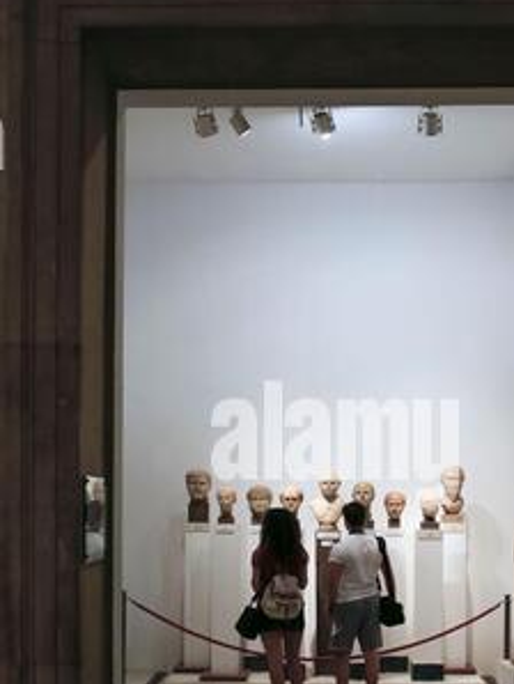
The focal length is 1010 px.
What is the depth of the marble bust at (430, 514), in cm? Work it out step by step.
Edge pixels: (429, 494), (429, 530)
Physical size ≈ 36.0 cm
Size in the image = 530 − 494 = 36 px
Depth = focal length × physical size / size in the image = 1010 × 36.0 / 36 = 1010.0 cm
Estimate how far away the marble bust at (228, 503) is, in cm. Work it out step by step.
Edge pixels: (226, 486), (226, 524)
Physical size ≈ 38.9 cm
Size in the image = 524 − 486 = 38 px
Depth = focal length × physical size / size in the image = 1010 × 38.9 / 38 = 1033.9 cm
